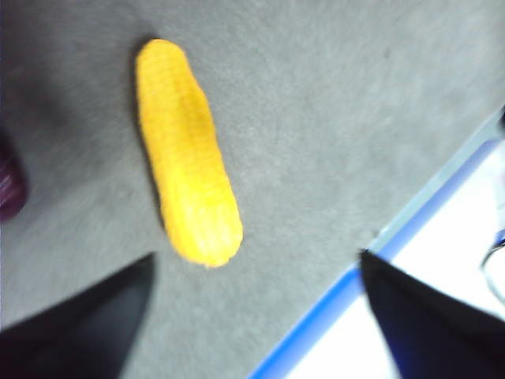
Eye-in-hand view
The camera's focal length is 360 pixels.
(1) Would a ruler show the corn cob as wider than 2 cm?
Solution: yes
(2) Measure the blue strip @ (402, 238) to the corn cob @ (186, 155), straight line. Use centimetres.
Solution: That's roughly 23 cm.
(3) Tell which is farther away: the corn cob or the blue strip.
Solution: Farther: the blue strip
(4) Looking at this picture, how long is the corn cob? Use centimetres.
Solution: I'd guess 14 cm.
